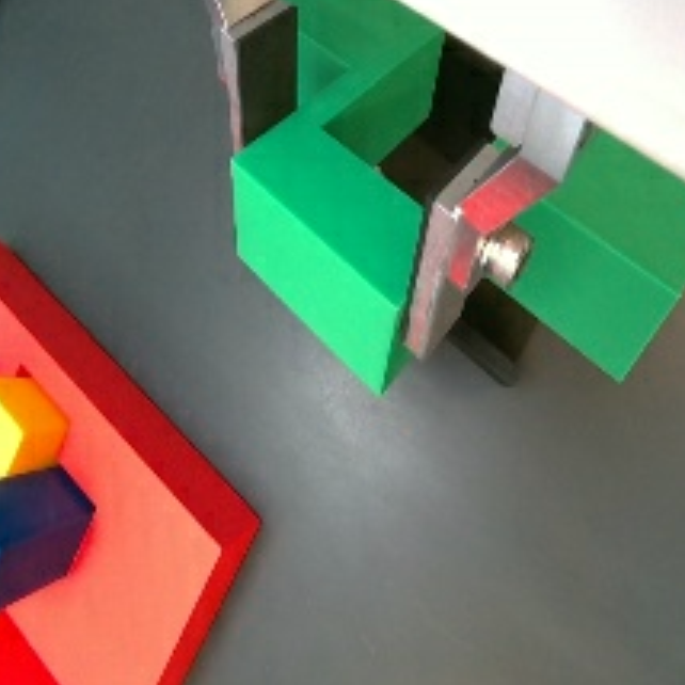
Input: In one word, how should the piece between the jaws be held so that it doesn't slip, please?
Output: Firmly
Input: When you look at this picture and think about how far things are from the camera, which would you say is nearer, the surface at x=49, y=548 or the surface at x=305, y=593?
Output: surface at x=49, y=548
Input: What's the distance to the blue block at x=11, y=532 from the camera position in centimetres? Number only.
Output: 20.1
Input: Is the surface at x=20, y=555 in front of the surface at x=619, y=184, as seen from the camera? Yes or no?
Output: No.
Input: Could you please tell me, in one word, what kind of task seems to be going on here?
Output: Assembly
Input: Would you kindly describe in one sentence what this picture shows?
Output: Metal gripper jaws are around an angular green piece above a grey surface, with a red board holding yellow and dark blue blocks at the lower left.
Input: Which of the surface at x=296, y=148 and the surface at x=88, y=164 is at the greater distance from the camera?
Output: surface at x=88, y=164
